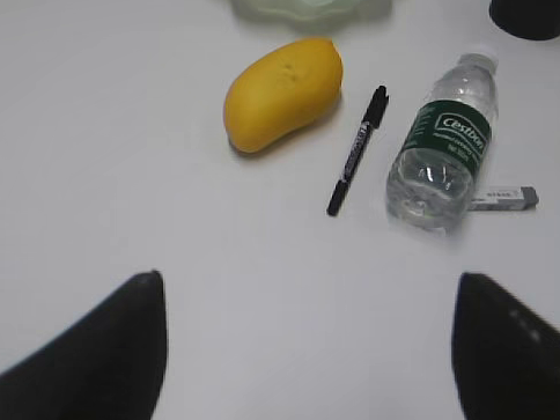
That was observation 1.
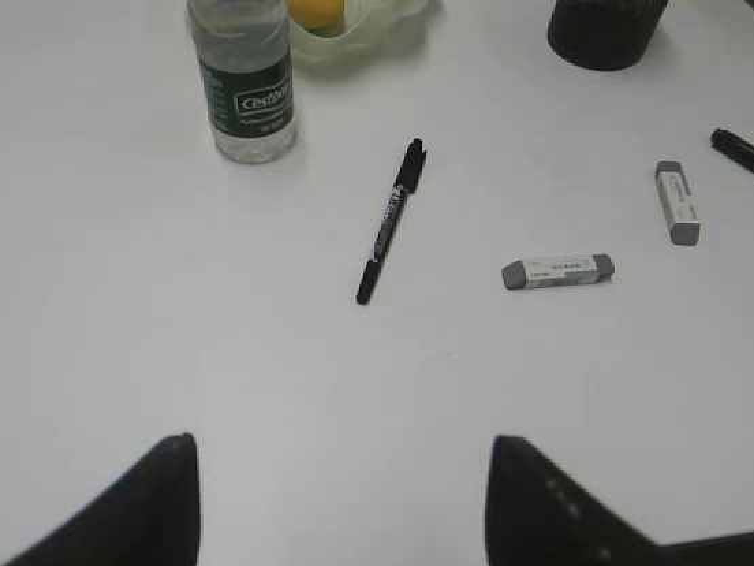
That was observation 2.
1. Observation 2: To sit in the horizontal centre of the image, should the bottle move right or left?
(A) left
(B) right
B
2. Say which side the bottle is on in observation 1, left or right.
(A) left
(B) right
B
